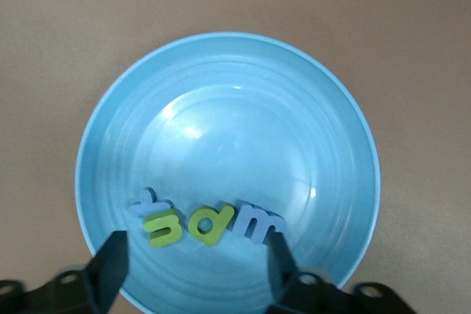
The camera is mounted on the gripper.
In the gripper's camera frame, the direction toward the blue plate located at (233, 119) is up.
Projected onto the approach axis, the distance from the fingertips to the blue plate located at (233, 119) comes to 7.3 centimeters.
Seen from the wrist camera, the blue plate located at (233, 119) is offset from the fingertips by 2.2 centimeters right.
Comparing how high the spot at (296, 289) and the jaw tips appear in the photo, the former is lower.
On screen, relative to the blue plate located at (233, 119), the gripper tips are lower.
